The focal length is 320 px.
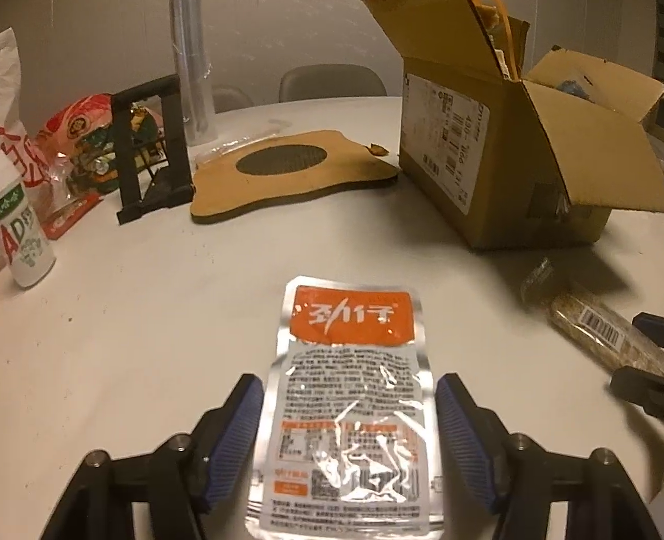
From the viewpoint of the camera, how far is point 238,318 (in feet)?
0.511

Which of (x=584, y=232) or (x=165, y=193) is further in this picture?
(x=165, y=193)

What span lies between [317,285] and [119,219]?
0.219m

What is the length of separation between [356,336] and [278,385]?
0.133 ft

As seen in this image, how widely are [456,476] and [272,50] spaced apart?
1.184 meters

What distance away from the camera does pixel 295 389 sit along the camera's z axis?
0.387 ft

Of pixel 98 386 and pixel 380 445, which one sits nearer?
pixel 380 445

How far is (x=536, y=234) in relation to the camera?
0.183m

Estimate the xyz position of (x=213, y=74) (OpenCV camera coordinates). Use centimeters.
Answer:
(-41.5, -68.2, 89.5)

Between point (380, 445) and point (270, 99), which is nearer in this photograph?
point (380, 445)

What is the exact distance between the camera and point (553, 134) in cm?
10.8

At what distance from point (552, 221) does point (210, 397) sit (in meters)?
0.227

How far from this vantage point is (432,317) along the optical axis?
150mm

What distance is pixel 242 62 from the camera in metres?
0.896

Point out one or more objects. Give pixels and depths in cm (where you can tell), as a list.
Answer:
- wooden board (293, 173): 27.8 cm
- clear tube (190, 64)
- white table (144, 338): 14.7 cm
- black stand (152, 147): 27.3 cm
- white bottle (15, 224)

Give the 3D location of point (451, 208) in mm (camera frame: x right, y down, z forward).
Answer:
(83, -44, 209)

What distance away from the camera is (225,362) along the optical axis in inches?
5.33

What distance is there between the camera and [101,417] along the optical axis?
0.359 ft
